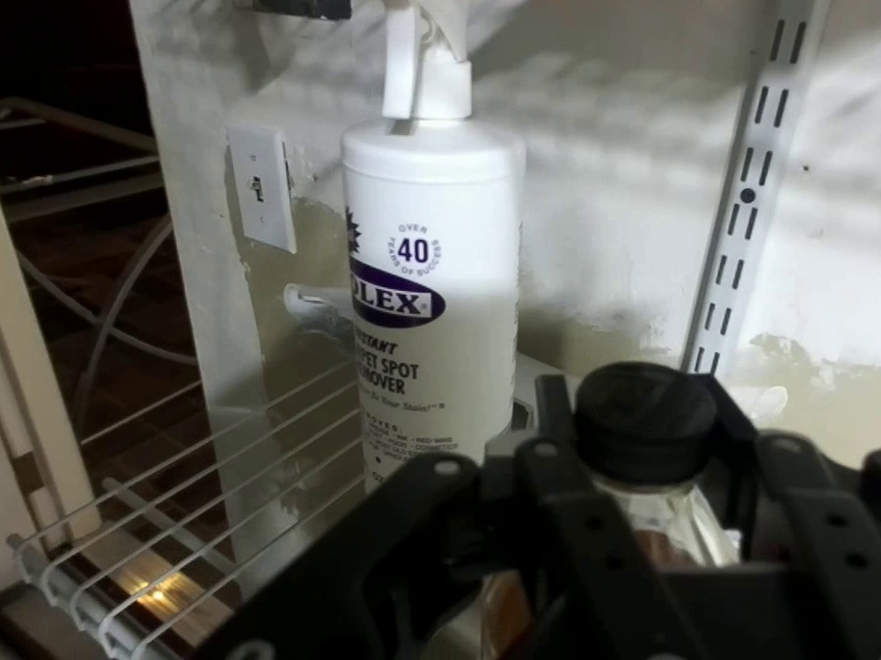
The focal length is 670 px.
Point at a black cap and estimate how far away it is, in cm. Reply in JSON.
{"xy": [644, 415], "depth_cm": 14.6}
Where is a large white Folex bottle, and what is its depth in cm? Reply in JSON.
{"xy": [432, 163], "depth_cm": 26.4}
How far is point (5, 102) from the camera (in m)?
2.518
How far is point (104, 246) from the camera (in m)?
3.343
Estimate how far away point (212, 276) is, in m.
0.731
